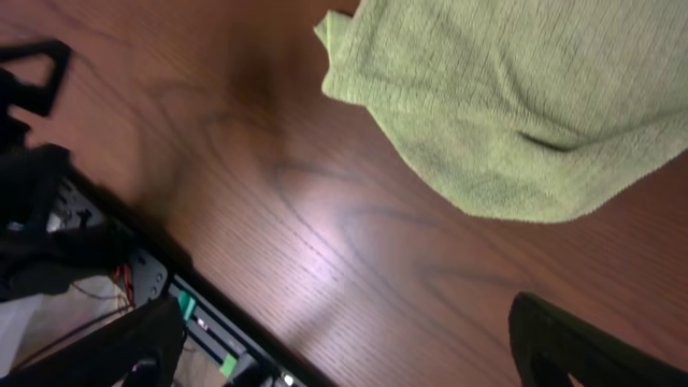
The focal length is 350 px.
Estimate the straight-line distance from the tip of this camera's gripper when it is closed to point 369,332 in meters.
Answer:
0.276

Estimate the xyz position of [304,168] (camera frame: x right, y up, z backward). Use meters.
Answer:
(-0.038, 0.025, -0.370)

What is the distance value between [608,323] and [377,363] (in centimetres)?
20.1

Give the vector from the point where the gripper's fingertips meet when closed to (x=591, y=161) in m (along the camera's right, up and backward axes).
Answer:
(0.179, 0.056, -0.151)

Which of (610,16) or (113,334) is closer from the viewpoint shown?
(113,334)

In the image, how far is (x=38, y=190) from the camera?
0.204 meters

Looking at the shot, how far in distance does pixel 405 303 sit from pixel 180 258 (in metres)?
0.285

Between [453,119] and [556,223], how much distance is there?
0.121 m

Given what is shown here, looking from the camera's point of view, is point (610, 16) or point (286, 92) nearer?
point (610, 16)

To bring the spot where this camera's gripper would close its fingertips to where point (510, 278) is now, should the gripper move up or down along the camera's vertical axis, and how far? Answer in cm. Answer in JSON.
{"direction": "down", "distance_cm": 4.0}

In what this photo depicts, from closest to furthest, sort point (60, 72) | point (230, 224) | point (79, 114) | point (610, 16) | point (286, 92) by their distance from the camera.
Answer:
point (60, 72) < point (610, 16) < point (286, 92) < point (230, 224) < point (79, 114)

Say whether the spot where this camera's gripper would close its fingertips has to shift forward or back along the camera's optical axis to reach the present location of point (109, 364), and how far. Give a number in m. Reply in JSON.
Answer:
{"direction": "back", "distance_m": 0.028}

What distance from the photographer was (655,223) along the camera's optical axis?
0.859ft

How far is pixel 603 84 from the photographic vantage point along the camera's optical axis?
0.271m

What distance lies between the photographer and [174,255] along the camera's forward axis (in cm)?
44.1

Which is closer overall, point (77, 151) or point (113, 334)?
point (113, 334)

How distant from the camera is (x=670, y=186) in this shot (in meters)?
0.258

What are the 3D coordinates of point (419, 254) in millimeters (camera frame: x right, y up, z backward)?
(74, -58, -328)

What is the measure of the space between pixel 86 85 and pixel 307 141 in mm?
369

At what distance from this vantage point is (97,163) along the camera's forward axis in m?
0.492

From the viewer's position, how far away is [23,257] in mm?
315

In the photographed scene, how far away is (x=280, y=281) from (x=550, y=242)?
266 mm

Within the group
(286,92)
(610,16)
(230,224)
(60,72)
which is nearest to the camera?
(60,72)

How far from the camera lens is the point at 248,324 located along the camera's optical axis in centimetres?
39.9

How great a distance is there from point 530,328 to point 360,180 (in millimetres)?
269

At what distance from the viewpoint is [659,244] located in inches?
10.28

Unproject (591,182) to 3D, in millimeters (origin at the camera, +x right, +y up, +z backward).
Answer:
(181, 7, -249)
